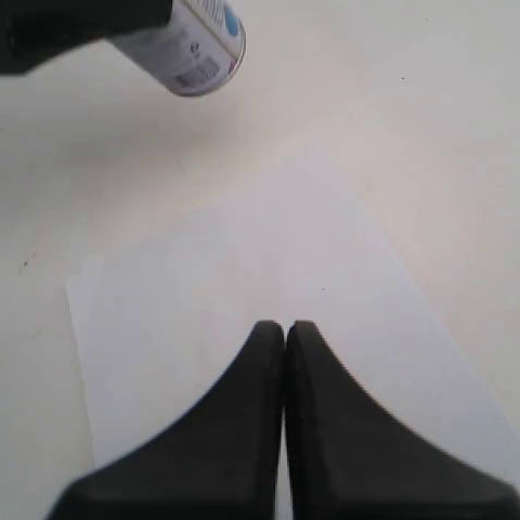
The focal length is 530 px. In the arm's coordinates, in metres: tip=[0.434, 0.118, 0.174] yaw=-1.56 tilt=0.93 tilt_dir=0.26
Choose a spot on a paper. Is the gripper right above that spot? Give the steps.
Paper: at (289, 248)
Where the gripper would land: (387, 483)
Offset right in the image ≈ -0.051 m
Offset up in the image ≈ 0.145 m
Image right, in the arm's axes = (cos(yaw), sin(yaw)) = (cos(-1.56), sin(-1.56)) = (0.011, -1.000)
Image up, in the arm's axes = (-sin(yaw), cos(yaw)) = (1.000, 0.011)
Move = offset right * image right + offset up * image up = -0.051 * (0.011, -1.000) + 0.145 * (1.000, 0.011) = (0.144, 0.053) m
New position = tip + move = (0.434, 0.118) + (0.144, 0.053) = (0.578, 0.171) m
Length of the move = sqrt(0.144^2 + 0.053^2) = 0.153 m
Lined up (within 0.02 m)? 0.153 >= 0.02, so no
